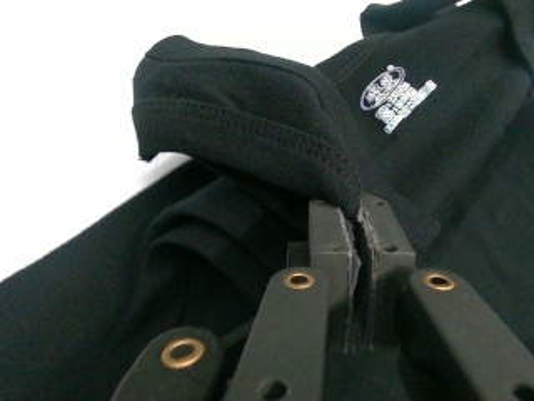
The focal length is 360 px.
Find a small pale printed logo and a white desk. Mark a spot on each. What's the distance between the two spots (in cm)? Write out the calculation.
Small pale printed logo: at (397, 89), depth ≈ 16.3 cm
White desk: at (44, 101), depth ≈ 16.1 cm
Difference in the image plane ≈ 15.9 cm
Depth difference = 16.3 - 16.1 = 0.2 cm
Total distance = √(difference in the image plane² + depth difference²) = √(15.9² + 0.2²) = 15.9 cm
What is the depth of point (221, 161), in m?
0.105
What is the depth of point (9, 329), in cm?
11.8
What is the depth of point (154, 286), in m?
0.135
